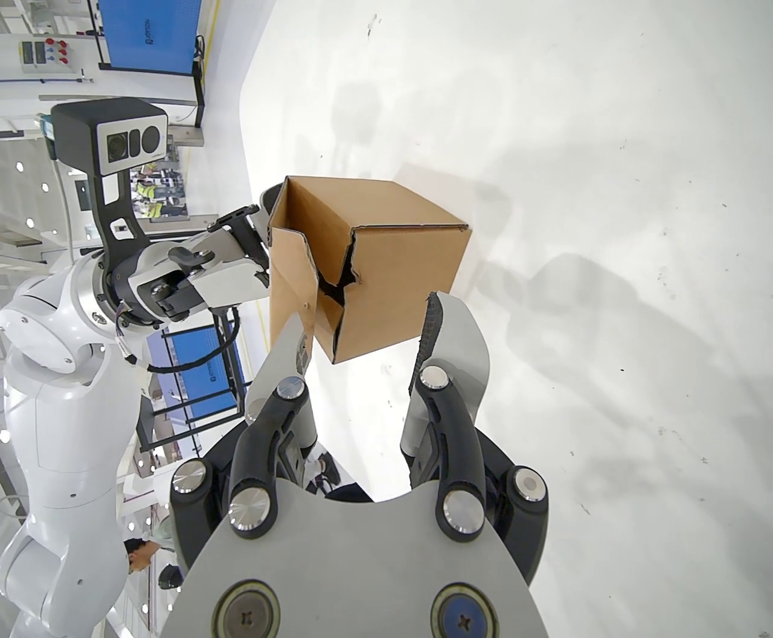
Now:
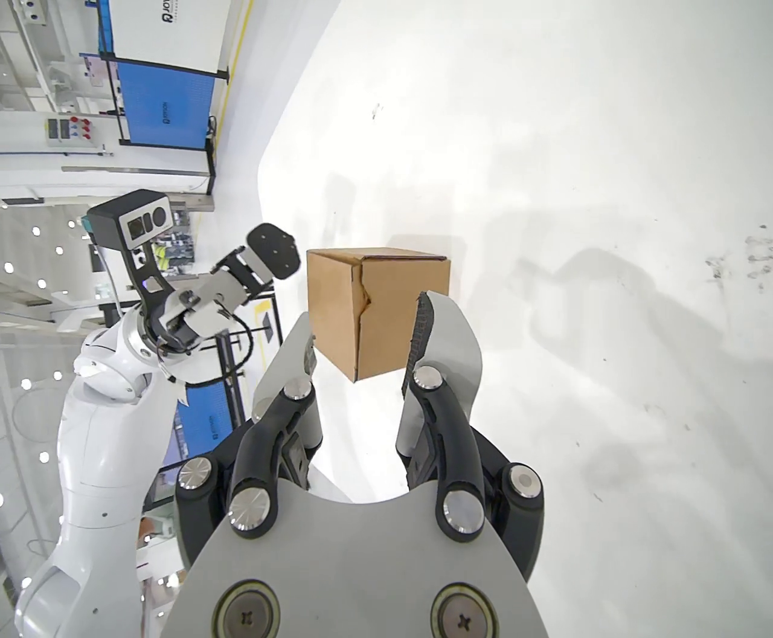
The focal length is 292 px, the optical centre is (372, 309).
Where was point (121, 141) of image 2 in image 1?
[100, 65]
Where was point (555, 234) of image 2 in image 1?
[598, 192]
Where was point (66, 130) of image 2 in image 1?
[41, 54]
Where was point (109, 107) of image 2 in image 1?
[88, 26]
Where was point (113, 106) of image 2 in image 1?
[92, 26]
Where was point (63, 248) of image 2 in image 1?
[48, 184]
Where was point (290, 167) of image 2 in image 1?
[274, 92]
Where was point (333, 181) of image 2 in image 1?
[322, 110]
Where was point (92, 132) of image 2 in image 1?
[69, 55]
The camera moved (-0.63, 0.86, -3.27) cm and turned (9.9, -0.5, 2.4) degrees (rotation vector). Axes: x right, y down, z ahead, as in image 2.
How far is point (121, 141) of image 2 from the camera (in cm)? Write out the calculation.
In image 1: (100, 65)
Lens distortion: too large to triangulate
Estimated depth: about 332.1 cm
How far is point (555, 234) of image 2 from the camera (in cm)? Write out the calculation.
In image 1: (598, 192)
Lens distortion: too large to triangulate
Estimated depth: about 15.3 cm
